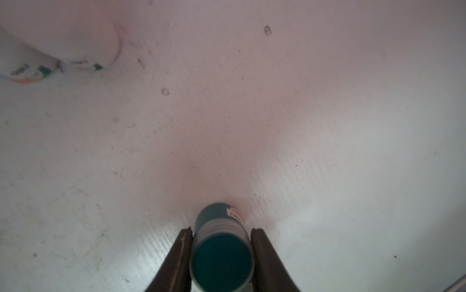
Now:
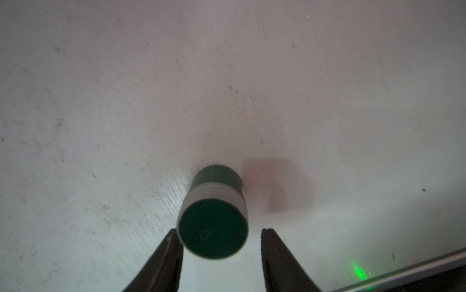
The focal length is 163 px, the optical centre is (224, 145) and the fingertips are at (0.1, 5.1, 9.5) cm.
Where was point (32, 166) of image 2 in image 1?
[61, 280]
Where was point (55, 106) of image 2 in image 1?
[101, 218]
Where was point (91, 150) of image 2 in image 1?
[130, 256]
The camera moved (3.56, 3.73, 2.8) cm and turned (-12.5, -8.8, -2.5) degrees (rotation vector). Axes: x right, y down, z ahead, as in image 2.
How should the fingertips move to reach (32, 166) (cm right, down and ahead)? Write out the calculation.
Same point in image 1: (61, 280)
Lens distortion: small
Corrected for the turn = (61, 280) rotated by (12.5, 8.8, 2.5) degrees = (116, 213)
Shift in x = 116 - 32 = 84 px
Pixels from centre = 116 - 224 = -108 px
Depth = (focal length × move right - pixels from centre × move ahead) / shift = (163 × 3.56 - (-108) × 2.8) / 84 = (580.28 - (-302.4)) / 84 = 882.68 / 84 = 10.5 cm
Right of the camera = (x - centre x) × depth / focal length = (32 - 224) × 10.5 / 163 = -12.4 cm
Down from the camera = (y - centre y) × depth / focal length = (166 - 145) × 10.5 / 163 = 1.4 cm
Offset = (right, down, depth) - fingertips = (-12.4, 1.4, 10.5) - (0.1, 5.1, 9.5) = (-12.5, -3.7, 1.0) cm
Would closing now pinch that exact spot? no
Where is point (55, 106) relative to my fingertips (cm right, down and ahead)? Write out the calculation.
Same point in image 1: (101, 218)
Lens distortion: small
Corrected for the turn = (101, 218) rotated by (12.5, 8.8, 2.5) degrees = (141, 170)
Shift in x = 141 - 55 = 86 px
Pixels from centre = 141 - 224 = -83 px
Depth = (focal length × move right - pixels from centre × move ahead) / shift = (163 × 3.56 - (-83) × 2.8) / 86 = (580.28 - (-232.4)) / 86 = 812.68 / 86 = 9.4 cm
Right of the camera ≈ -9.8 cm
Down from the camera ≈ -2.1 cm
Offset = (right, down, depth) - fingertips = (-9.8, -2.1, 9.4) - (0.1, 5.1, 9.5) = (-9.9, -7.2, -0.1) cm
Would closing now pinch that exact spot? no
